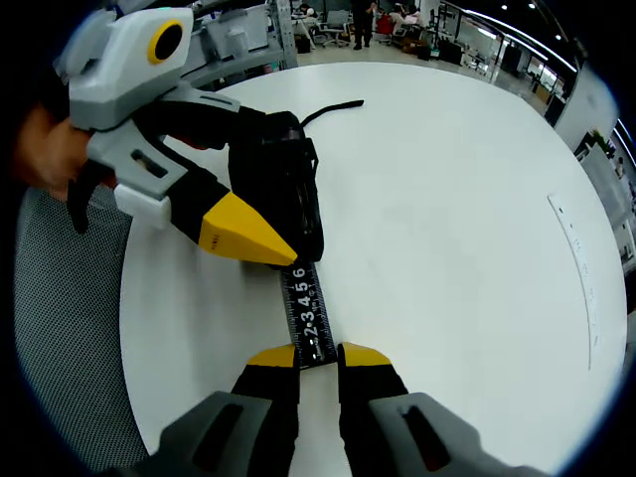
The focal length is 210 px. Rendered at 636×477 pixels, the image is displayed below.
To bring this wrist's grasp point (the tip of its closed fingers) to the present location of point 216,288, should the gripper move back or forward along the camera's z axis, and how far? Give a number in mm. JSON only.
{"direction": "forward", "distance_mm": 21}

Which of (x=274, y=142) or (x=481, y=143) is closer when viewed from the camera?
(x=274, y=142)

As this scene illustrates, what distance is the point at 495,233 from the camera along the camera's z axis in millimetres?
150

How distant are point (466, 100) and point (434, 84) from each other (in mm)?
74

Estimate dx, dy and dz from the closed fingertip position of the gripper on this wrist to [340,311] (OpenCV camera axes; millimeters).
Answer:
(9, -18, 10)

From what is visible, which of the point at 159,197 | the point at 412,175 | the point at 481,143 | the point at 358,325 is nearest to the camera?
the point at 159,197

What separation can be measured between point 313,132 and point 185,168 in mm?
173

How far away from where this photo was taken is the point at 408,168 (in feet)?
0.61

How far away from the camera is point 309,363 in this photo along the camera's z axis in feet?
0.34

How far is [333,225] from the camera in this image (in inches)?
6.41

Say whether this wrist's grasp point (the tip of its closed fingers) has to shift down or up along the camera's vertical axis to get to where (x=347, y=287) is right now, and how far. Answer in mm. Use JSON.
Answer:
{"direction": "up", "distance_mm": 33}

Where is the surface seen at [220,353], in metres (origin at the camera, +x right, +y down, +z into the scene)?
(-0.074, 0.078, 0.126)

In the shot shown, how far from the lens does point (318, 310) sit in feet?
0.38

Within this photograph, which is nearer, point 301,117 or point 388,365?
point 388,365

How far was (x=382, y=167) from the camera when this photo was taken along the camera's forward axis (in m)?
0.19

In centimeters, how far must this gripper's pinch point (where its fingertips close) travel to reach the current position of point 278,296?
4.6

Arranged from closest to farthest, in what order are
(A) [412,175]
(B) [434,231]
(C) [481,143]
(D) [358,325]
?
1. (D) [358,325]
2. (B) [434,231]
3. (A) [412,175]
4. (C) [481,143]

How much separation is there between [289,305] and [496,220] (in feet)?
0.68

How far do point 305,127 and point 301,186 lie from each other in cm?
16.4

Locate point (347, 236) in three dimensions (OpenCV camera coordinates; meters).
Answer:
(0.020, -0.008, 0.158)

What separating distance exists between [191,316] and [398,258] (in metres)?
0.17

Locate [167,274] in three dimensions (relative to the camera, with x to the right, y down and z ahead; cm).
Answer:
(-14.1, 2.6, 15.3)

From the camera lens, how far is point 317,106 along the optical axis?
243 mm

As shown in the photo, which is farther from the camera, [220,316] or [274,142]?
[220,316]

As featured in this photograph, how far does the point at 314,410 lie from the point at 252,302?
8.8 centimetres

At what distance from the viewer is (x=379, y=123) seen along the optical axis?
219 millimetres

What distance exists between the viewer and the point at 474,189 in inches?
6.77
